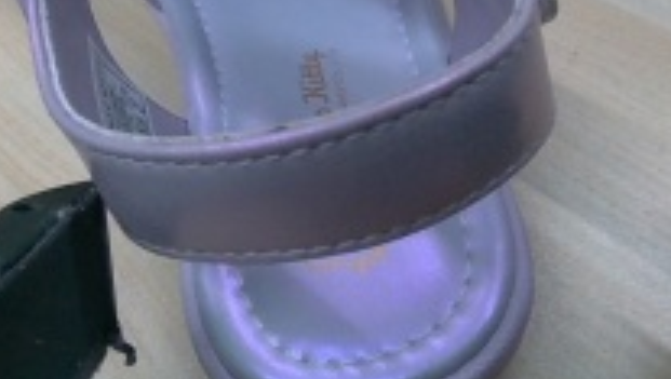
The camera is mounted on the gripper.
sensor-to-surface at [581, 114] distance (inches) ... 5.3
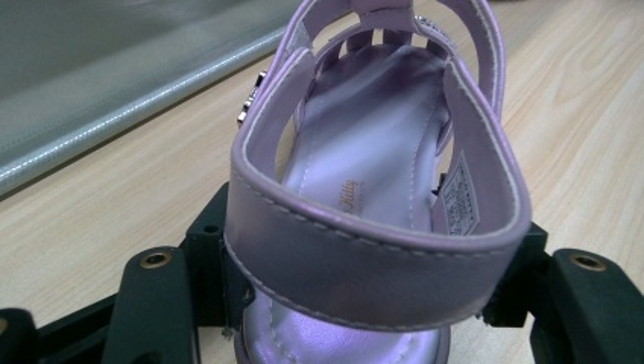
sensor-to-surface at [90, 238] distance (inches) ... 5.3
